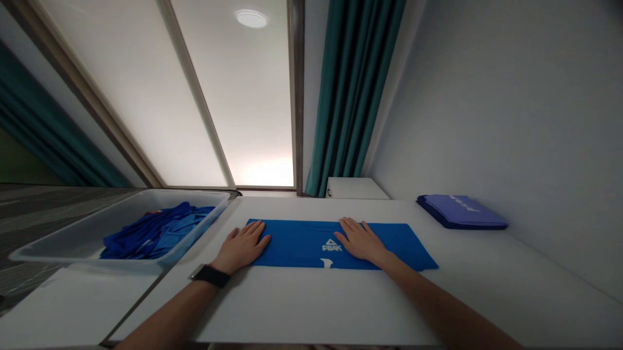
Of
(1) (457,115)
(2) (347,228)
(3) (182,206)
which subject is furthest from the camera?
(1) (457,115)

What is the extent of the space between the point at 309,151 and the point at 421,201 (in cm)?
103.4

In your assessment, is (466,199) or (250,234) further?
(466,199)

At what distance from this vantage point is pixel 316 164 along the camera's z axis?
1.44 metres

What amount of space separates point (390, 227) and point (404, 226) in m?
0.05

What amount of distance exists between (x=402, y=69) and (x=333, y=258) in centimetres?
153.3

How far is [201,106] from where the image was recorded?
4.228 feet

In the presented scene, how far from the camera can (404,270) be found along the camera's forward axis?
12.20 inches

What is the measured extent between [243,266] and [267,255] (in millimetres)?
54

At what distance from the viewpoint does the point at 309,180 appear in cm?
160.7

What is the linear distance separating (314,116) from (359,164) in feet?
2.15

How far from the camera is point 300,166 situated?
1582mm

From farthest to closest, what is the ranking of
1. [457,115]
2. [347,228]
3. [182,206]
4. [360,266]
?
1. [457,115]
2. [182,206]
3. [347,228]
4. [360,266]

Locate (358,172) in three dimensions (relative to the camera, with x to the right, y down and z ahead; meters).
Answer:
(0.438, -0.064, 1.428)

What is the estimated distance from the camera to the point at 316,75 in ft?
3.31

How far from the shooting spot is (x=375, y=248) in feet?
1.20

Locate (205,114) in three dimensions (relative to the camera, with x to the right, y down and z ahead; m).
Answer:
(-0.933, -0.733, 1.351)

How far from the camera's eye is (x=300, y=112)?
1239 millimetres

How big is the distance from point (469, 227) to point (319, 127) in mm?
1118

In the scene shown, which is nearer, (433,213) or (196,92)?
(433,213)

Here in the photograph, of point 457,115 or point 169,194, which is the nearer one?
point 169,194

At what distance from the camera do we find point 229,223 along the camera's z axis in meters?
0.47

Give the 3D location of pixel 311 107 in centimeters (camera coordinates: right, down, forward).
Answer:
(0.6, -70.7, 115.8)
